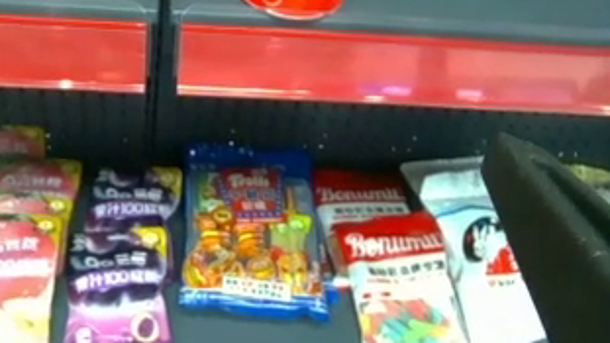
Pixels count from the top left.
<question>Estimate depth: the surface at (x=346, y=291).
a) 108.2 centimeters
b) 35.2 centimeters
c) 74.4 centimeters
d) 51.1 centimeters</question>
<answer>c) 74.4 centimeters</answer>
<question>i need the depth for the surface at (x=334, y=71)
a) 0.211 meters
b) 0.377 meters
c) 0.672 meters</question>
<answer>b) 0.377 meters</answer>
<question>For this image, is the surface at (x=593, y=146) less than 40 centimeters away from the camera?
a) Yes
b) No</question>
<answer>b) No</answer>
